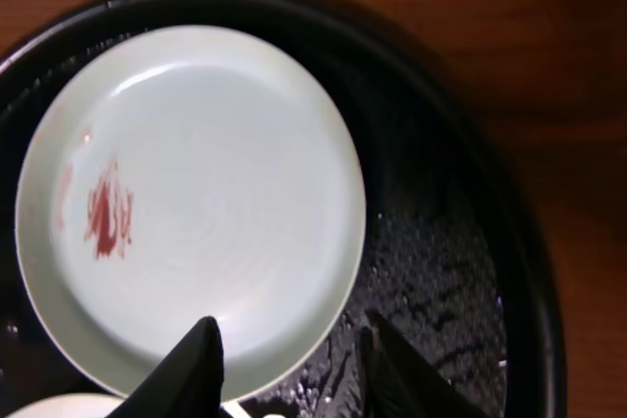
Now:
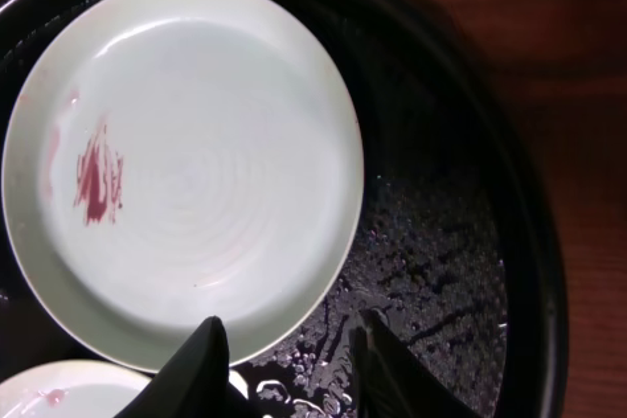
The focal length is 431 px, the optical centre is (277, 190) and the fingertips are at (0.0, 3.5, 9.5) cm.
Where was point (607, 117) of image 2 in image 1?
[598, 160]
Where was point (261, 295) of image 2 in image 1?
[265, 331]
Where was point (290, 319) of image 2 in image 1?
[294, 354]
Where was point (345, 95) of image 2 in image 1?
[348, 139]
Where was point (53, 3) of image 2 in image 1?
[70, 45]
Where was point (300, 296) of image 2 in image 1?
[305, 332]
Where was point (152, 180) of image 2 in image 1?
[161, 217]
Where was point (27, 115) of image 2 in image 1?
[41, 152]
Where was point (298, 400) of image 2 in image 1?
out of view
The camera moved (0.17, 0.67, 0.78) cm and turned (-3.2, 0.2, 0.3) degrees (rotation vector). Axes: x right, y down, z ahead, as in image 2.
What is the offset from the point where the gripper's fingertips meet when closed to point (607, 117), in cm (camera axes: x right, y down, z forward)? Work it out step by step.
Match in image 1: (598, 160)
Lens distortion: small, but the shift is too small to rely on once the turn is undone
Depth by eye: about 17.7 cm
Right of the camera = (x - centre x) * depth / focal length = (607 - 277) * 17.7 / 431 = 13.6 cm
Down from the camera = (y - centre y) * depth / focal length = (117 - 190) * 17.7 / 431 = -3.0 cm
Offset = (right, down, depth) - fingertips = (13.6, -3.0, 17.7) - (0.0, 3.5, 9.5) = (13.6, -6.5, 8.2) cm
Between the fingers? no
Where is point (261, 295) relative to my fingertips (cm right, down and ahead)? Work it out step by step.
Match in image 1: (265, 331)
Lens distortion: small
Without the rotation = (265, 331) rotated by (3.2, -0.2, -0.3) degrees = (264, 305)
Disparity in y = 305 - 295 = 10 px
Pixels from centre = 305 - 190 = 115 px
Depth = (focal length * move down - pixels from centre * move ahead) / disparity = (431 * 0.67 - 115 * 0.78) / 10 = (288.77 - 89.7) / 10 = 199.07 / 10 = 19.9 cm
Right of the camera = (x - centre x) * depth / focal length = (261 - 277) * 19.9 / 431 = -0.7 cm
Down from the camera = (y - centre y) * depth / focal length = (295 - 190) * 19.9 / 431 = 4.8 cm
Offset = (right, down, depth) - fingertips = (-0.7, 4.8, 19.9) - (0.0, 3.5, 9.5) = (-0.7, 1.3, 10.4) cm
Between the fingers? no
